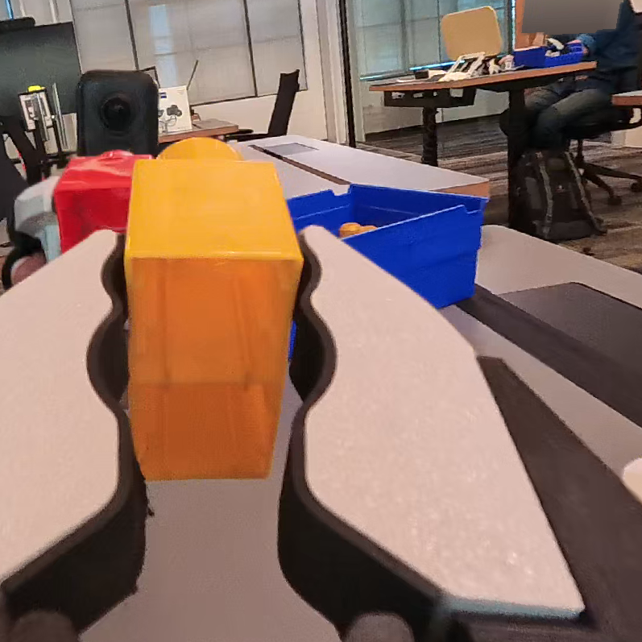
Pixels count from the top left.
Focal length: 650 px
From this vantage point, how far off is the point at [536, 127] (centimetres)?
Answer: 366.0 cm
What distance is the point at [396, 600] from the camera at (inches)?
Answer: 2.7 in
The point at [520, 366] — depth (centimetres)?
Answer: 54.8 cm
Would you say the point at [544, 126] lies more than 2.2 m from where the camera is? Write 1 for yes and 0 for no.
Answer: 1
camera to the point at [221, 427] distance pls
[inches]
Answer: 5.2 in
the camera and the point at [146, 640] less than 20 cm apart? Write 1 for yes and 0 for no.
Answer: 0
